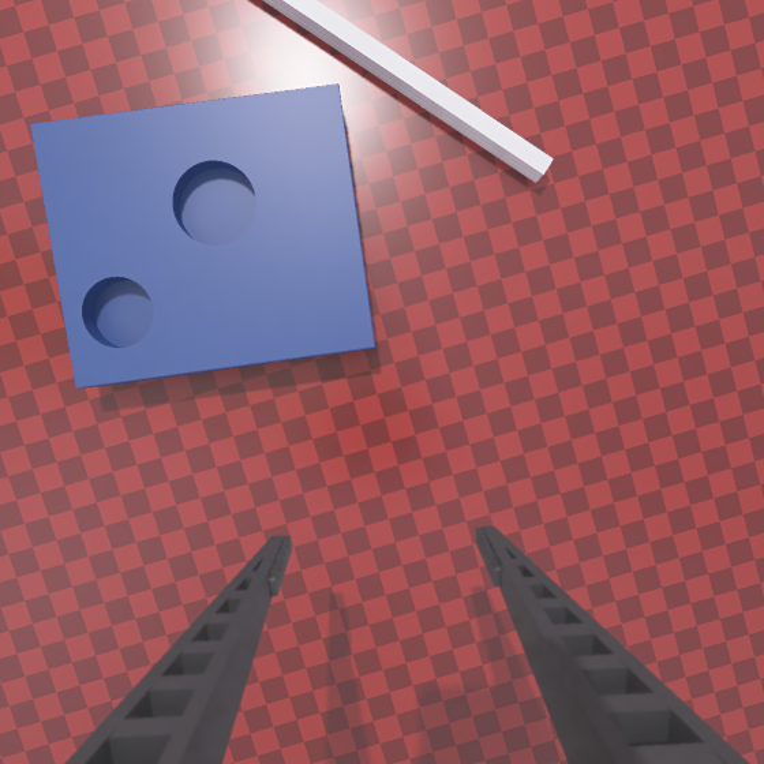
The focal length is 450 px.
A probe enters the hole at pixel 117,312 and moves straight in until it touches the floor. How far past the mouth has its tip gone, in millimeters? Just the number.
9
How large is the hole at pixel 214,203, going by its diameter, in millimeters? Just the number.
36
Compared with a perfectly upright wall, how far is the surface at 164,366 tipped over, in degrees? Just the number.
90
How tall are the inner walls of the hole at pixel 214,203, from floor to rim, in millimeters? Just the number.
8
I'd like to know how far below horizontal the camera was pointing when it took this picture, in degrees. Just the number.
87
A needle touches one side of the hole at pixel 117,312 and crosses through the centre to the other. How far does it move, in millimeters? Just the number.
31
